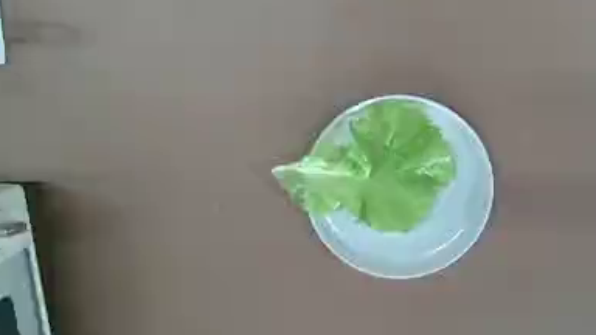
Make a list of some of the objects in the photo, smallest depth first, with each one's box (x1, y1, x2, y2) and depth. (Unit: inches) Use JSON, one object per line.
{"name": "green lettuce leaf", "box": [273, 101, 456, 231], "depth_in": 23.5}
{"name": "white plate", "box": [310, 95, 494, 279], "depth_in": 23.9}

